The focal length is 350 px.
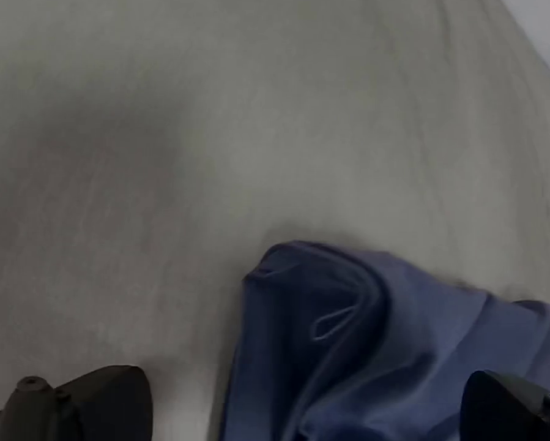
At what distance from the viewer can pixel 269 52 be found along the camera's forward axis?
0.162 m

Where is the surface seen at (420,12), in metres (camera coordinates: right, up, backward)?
(0.139, 0.205, -0.282)

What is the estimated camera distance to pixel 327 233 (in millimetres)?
152

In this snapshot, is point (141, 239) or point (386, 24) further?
point (386, 24)

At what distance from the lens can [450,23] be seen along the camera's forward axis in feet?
1.067

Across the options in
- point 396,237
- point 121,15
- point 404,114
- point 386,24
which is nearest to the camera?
point 121,15

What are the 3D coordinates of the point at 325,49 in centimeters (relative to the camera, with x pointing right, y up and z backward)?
(2.7, 9.9, -18.5)

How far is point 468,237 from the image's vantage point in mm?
217

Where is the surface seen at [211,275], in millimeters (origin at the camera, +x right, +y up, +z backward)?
(-22, -19, -121)

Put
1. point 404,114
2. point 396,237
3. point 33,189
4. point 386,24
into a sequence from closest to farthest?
point 33,189, point 396,237, point 404,114, point 386,24

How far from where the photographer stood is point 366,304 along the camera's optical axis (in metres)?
0.120

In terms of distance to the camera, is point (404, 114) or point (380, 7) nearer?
point (404, 114)

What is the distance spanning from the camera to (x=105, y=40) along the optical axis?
0.119 meters

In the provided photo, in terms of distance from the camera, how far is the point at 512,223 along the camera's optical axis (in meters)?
0.272

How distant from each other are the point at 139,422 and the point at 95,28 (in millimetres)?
143

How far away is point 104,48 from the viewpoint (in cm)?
11.8

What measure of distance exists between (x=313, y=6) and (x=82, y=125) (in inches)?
6.25

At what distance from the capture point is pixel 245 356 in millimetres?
114

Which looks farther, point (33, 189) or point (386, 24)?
point (386, 24)

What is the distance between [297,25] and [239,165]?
10.1 centimetres

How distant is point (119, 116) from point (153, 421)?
10.4 cm

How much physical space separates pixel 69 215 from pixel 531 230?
38.7 centimetres

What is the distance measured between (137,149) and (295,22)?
0.121 meters
